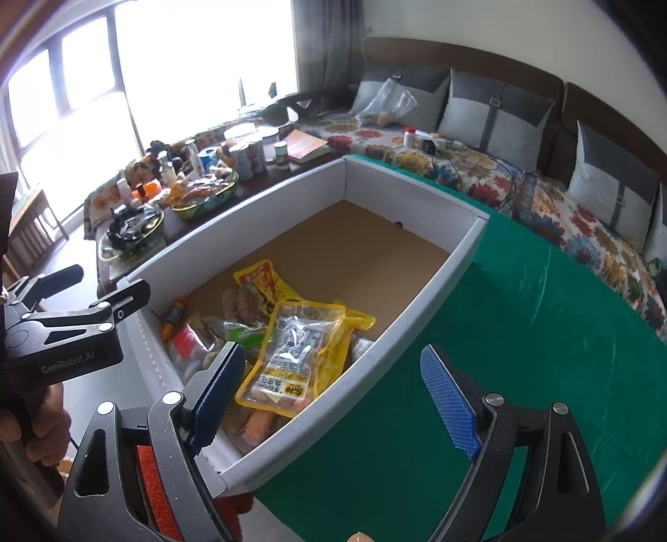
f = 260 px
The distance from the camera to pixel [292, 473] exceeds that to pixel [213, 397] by 137 mm.
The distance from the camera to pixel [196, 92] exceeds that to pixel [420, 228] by 1551 mm.
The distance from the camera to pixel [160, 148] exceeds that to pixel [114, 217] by 384 mm.
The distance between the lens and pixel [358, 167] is 477 mm.
